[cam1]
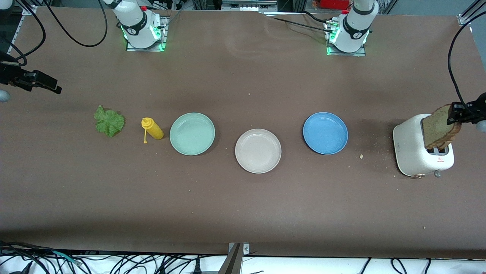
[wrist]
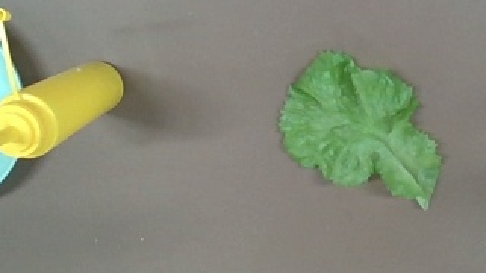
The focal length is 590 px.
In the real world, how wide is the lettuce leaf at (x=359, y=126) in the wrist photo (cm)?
14.6 cm.
